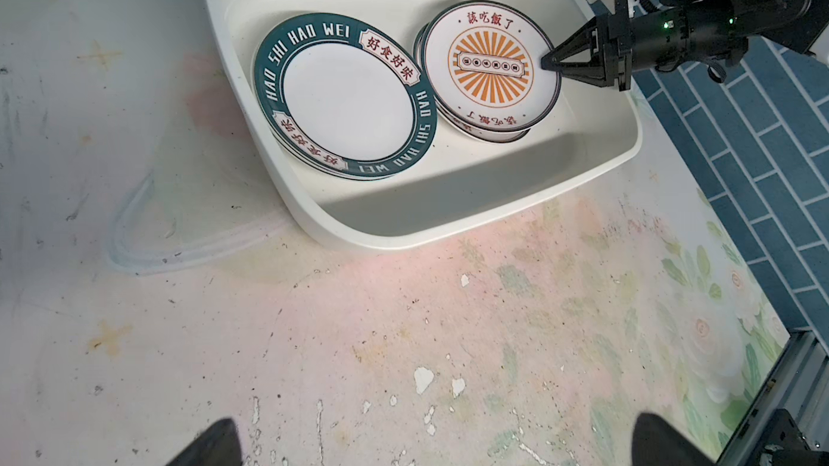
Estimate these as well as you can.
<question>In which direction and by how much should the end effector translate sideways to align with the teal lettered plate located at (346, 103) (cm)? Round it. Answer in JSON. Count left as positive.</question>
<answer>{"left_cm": 9}</answer>
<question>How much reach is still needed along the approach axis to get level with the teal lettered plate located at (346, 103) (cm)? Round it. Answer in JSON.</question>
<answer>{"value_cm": 33}</answer>
